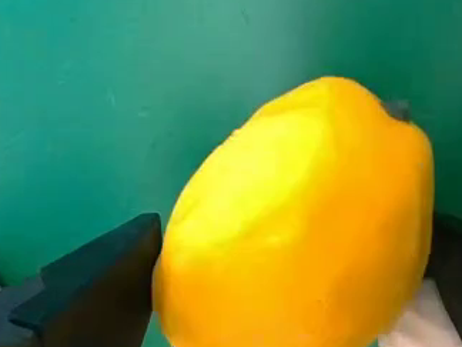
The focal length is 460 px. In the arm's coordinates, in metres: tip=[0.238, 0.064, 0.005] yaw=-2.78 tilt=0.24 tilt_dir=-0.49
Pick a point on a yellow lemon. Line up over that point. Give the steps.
Yellow lemon: at (288, 272)
Where the gripper would land: (298, 243)
Gap right in the picture ≈ 0.000 m
Gap up in the picture ≈ 0.004 m
Picture right, in the arm's axes = (cos(yaw), sin(yaw)) = (cos(-2.78), sin(-2.78)) = (-0.935, -0.354)
Picture up, in the arm's axes = (-sin(yaw), cos(yaw)) = (0.354, -0.935)
Move = gap right × picture right + gap up × picture up = 0.000 × (-0.935, -0.354) + 0.004 × (0.354, -0.935) = (0.001, -0.004) m
Target = tip + move = (0.238, 0.064) + (0.001, -0.004) = (0.239, 0.060) m
Distance to move = √(0.001² + (-0.004)²) = 0.004 m
Lined up already (within 0.02 m)? 0.004 < 0.02, so yes
